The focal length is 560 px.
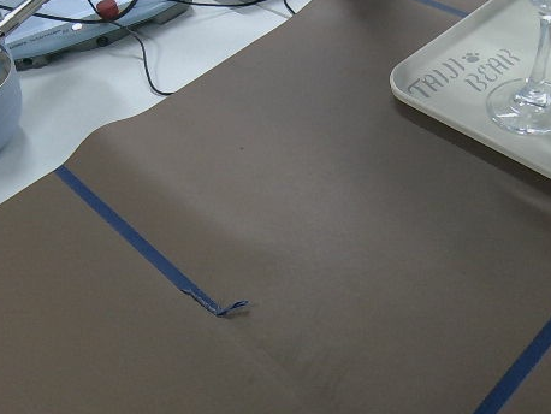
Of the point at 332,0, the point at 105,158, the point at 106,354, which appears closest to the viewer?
the point at 106,354

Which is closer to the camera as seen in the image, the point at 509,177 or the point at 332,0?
the point at 509,177

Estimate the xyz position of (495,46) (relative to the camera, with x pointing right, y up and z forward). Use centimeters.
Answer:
(20.8, 15.2, 52.6)

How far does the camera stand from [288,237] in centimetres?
41.6

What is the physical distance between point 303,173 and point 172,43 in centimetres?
44.0

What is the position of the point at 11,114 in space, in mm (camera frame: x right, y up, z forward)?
(-302, 105, 668)

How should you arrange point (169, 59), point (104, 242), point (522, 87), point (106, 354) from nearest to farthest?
1. point (106, 354)
2. point (104, 242)
3. point (522, 87)
4. point (169, 59)

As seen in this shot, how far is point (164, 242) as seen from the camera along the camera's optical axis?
1.421 ft

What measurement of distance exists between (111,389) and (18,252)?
0.158 metres

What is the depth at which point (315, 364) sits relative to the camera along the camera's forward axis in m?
0.344

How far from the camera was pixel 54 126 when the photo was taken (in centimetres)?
72.4

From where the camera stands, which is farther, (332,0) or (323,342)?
(332,0)

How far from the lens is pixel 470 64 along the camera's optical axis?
1.685ft

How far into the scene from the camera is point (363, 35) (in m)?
0.574

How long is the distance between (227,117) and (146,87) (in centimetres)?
27.2

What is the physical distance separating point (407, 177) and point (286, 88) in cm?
16.3

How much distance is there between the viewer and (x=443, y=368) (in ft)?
1.073

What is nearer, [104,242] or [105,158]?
[104,242]

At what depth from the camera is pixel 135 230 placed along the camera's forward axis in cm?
44.7

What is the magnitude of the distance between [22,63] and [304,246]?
0.602 meters

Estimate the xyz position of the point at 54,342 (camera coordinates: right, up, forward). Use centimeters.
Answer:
(-15.1, -9.3, 38.9)

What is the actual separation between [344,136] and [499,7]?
236 millimetres

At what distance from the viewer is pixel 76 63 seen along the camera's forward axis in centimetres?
81.8
